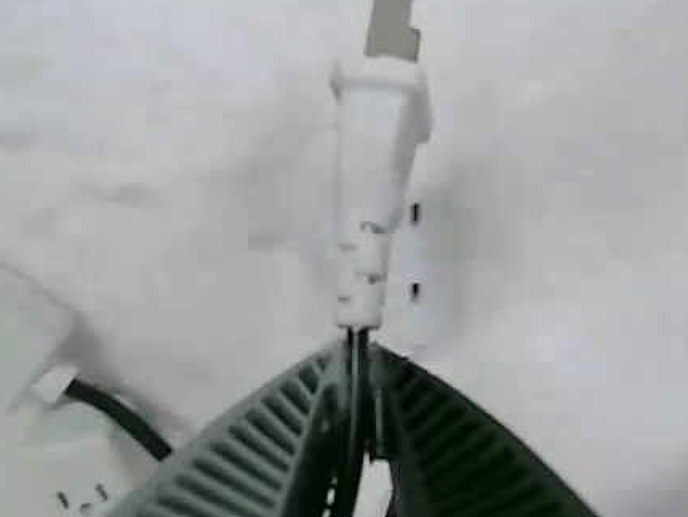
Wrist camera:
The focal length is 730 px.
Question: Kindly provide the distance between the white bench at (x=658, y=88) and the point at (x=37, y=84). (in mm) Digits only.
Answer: 147

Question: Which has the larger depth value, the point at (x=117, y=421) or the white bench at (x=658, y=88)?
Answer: point at (x=117, y=421)

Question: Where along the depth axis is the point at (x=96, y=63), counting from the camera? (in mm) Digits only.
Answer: 169

